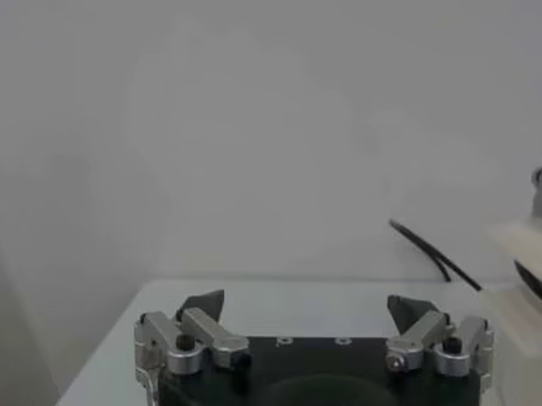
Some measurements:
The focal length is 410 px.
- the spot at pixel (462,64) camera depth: 49.9cm
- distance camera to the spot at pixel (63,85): 53.7cm
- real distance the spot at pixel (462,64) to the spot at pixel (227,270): 42.3cm
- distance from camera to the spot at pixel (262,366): 15.1cm
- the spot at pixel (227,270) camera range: 60.3cm
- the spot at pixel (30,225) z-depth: 60.1cm
